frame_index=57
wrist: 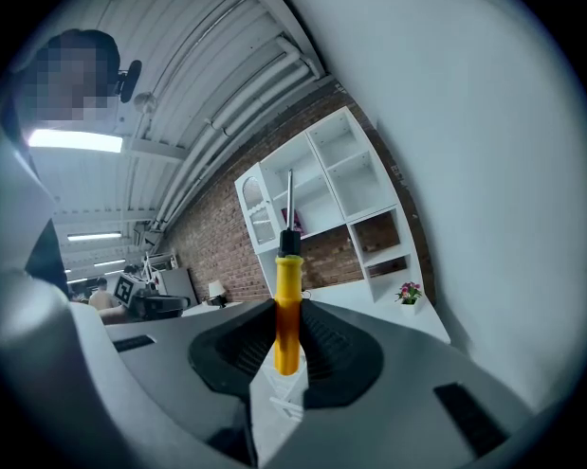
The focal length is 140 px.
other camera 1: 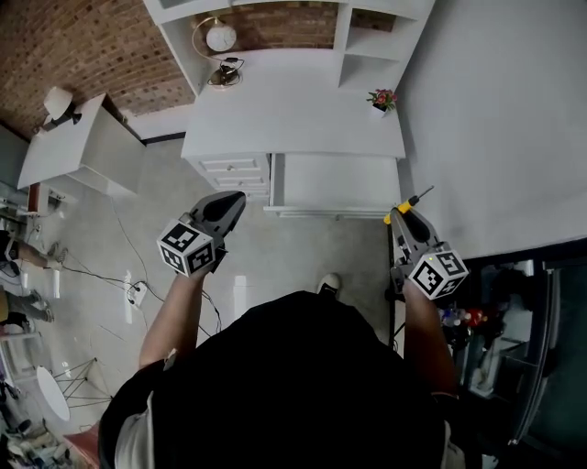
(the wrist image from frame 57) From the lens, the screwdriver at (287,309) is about 96 millimetres away.
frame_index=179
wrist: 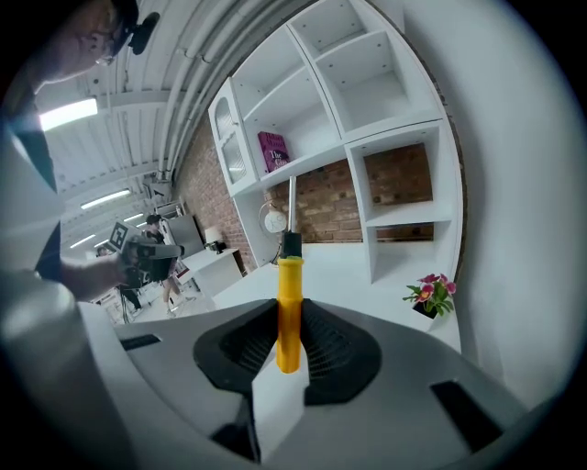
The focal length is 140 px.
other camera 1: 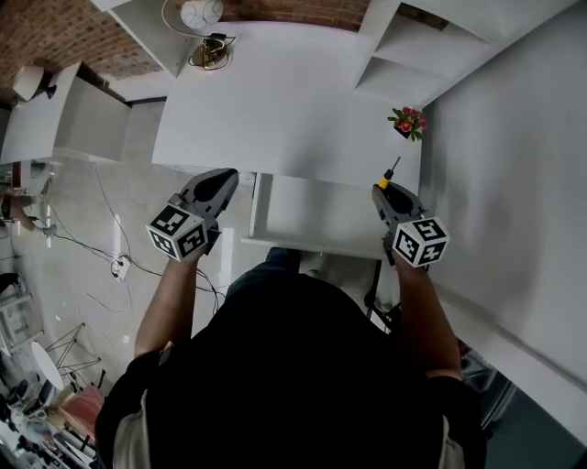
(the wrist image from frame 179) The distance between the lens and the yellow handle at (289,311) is 98 millimetres.
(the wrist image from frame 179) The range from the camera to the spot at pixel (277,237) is 1052 millimetres.
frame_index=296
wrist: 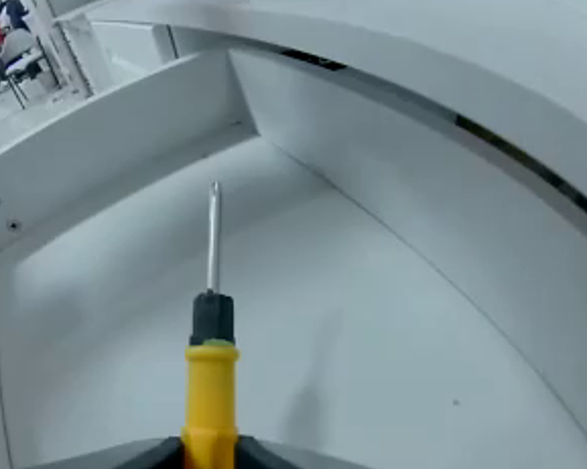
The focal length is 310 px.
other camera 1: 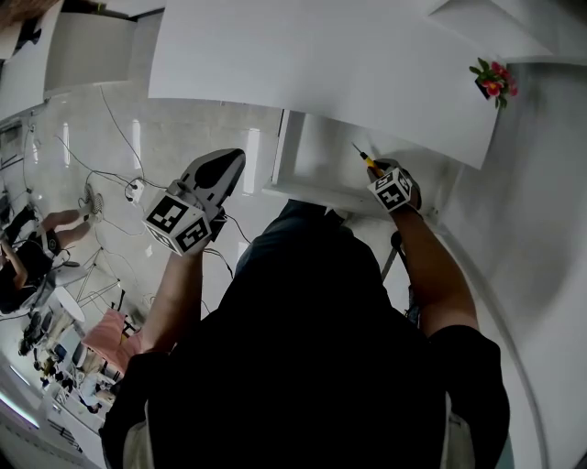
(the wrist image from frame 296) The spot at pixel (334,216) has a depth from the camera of 224 millimetres.
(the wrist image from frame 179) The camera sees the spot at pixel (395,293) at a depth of 399 millimetres.
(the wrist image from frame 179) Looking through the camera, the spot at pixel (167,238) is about 2416 millimetres away.
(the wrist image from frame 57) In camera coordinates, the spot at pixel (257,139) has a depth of 1405 millimetres.
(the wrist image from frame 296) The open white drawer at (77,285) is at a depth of 185 millimetres.
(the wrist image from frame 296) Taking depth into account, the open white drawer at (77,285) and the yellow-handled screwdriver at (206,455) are 170 millimetres apart.
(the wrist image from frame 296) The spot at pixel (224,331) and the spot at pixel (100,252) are 165 millimetres apart.
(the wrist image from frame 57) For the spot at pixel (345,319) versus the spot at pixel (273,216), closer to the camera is the spot at pixel (345,319).
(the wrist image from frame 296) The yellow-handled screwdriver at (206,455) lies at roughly 83 millimetres from the camera.
